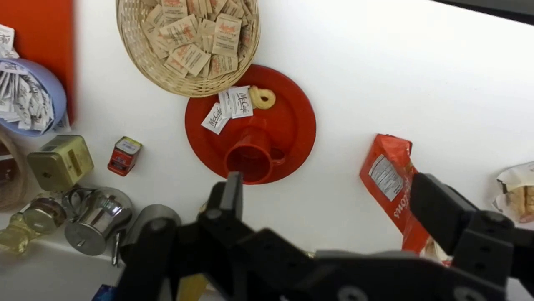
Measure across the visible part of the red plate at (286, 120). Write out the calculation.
True size ≈ 26.5 cm
Edge pixels: (199, 158), (308, 99)
Apparent size = sqrt((308 - 199)^2 + (158 - 99)^2) = 124 px
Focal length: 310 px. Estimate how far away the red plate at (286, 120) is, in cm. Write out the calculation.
Depth = focal length * true size / apparent size = 310 * 26.5 / 124 = 66.2 cm
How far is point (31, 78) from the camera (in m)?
0.539
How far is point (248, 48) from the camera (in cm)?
49.9
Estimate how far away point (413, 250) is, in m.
0.460
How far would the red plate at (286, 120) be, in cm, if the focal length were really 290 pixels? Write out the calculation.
Depth = focal length * true size / apparent size = 290 * 26.5 / 124 = 62.0 cm
